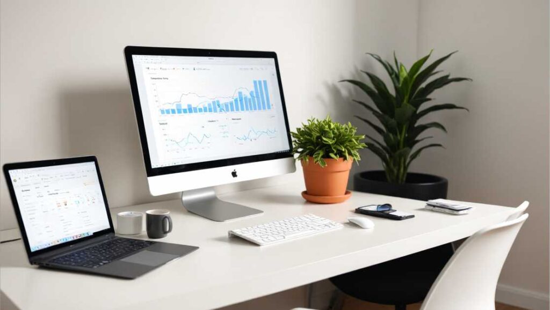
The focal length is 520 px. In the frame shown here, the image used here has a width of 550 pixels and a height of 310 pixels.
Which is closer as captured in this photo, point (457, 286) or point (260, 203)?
point (457, 286)

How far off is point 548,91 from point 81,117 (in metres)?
1.98

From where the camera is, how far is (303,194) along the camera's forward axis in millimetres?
1835

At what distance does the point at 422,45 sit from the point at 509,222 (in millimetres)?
1915

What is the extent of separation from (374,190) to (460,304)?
116cm

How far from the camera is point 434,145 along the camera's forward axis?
8.37ft

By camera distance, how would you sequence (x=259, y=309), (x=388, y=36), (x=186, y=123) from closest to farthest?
(x=186, y=123)
(x=259, y=309)
(x=388, y=36)

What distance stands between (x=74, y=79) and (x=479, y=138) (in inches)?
76.3

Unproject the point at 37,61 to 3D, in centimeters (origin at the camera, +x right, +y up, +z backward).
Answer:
(-70, 28, -155)

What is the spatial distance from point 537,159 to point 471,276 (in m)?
1.49

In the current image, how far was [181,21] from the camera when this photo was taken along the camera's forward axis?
1.88m

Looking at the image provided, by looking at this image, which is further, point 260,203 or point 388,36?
point 388,36

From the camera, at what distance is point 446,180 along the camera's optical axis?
2422 mm

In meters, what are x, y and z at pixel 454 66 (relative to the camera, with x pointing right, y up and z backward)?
(0.93, 0.46, -2.71)

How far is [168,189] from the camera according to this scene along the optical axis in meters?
1.52

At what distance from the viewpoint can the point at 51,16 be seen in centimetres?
157

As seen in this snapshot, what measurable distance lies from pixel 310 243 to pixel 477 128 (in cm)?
168

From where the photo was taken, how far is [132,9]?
5.71 ft

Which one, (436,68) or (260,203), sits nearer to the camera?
(260,203)

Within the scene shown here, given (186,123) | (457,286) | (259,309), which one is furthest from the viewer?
(259,309)

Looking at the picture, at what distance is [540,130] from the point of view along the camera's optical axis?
2.40 m

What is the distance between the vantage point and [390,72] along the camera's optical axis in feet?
8.39

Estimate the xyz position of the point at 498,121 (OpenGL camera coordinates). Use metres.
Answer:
(1.09, 0.16, -2.54)
